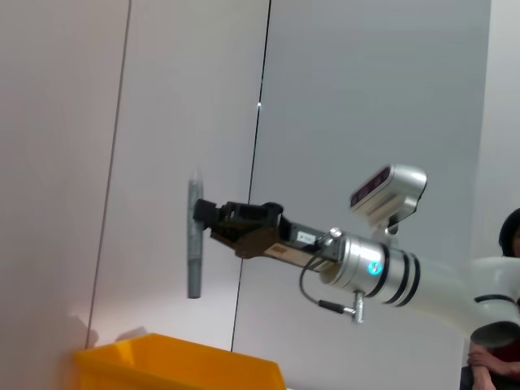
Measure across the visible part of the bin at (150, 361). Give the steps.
True size ≈ 21.8 cm
Opposite edges: (75, 361), (272, 361)
Apparent size = 272 - 75 = 197 px
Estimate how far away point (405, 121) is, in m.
0.871
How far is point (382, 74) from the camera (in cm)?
89.3
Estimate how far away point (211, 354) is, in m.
0.616
